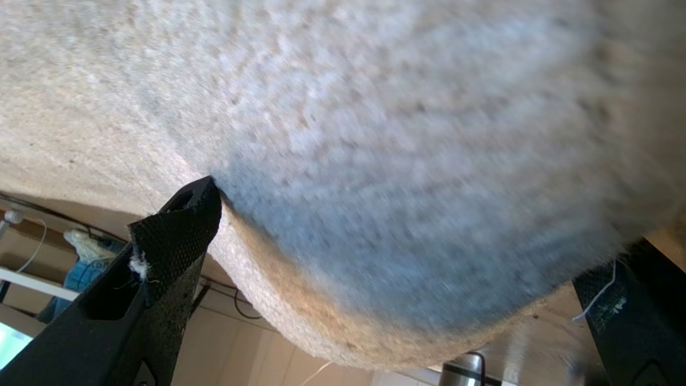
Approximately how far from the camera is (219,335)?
225.5 centimetres

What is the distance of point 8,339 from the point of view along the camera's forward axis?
4.063ft

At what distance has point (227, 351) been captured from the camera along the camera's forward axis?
7.483ft

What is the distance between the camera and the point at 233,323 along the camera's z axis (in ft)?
7.613

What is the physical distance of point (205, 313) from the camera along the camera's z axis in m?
2.198

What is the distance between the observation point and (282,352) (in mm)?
2530
